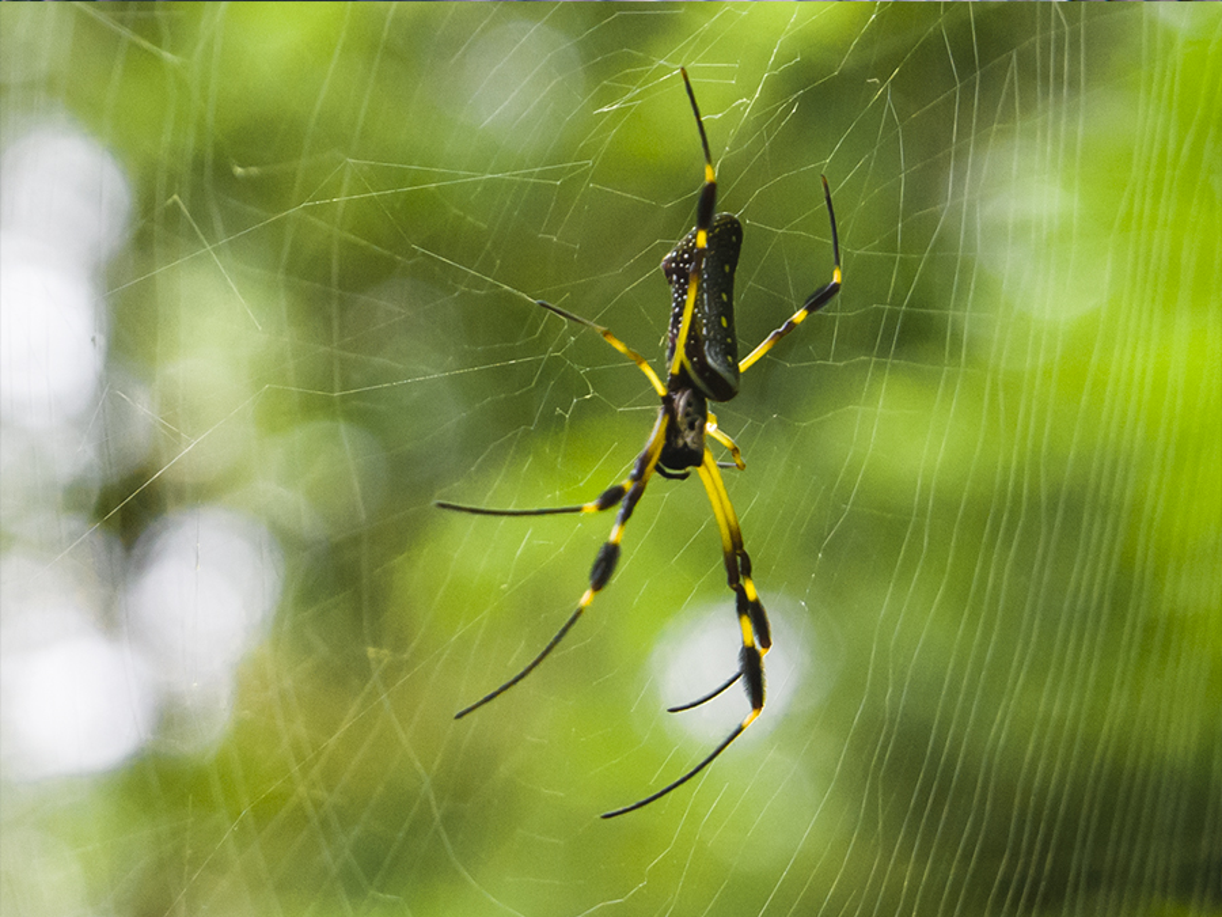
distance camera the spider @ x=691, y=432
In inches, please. 5.5 inches.
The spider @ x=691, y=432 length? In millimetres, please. 100 millimetres.
